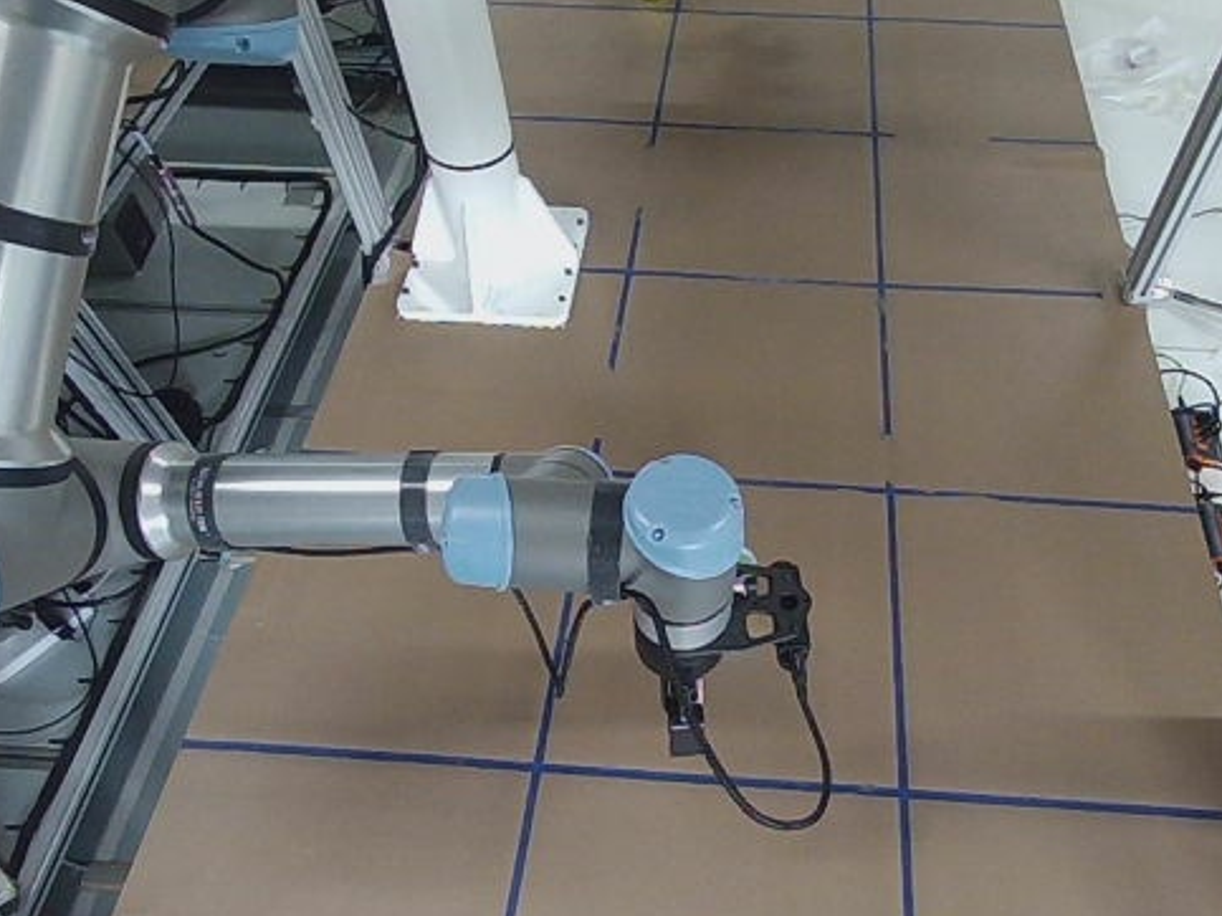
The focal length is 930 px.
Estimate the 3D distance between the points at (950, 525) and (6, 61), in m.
1.02
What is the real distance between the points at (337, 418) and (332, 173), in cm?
35.0
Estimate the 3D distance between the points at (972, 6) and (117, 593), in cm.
219.7
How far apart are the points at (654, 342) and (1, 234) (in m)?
0.91
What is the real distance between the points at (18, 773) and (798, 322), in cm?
167.6
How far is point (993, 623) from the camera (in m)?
1.12
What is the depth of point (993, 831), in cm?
98.5
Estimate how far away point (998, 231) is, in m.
1.55
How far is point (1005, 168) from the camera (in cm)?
164.3
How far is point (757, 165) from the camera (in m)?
1.65
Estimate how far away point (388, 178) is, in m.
1.38
